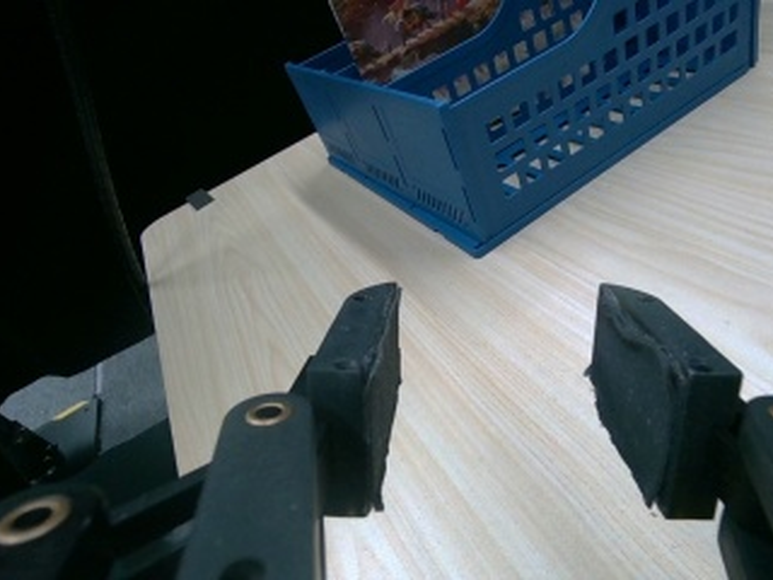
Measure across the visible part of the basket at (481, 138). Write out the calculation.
Actual size ≈ 33.1 cm
Edge pixels: (341, 168), (754, 57)
Size in pixels = √((754 - 341)² + (168 - 57)²) = 428 px
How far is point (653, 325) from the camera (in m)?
0.083
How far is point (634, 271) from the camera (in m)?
0.267
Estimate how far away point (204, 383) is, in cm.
30.6
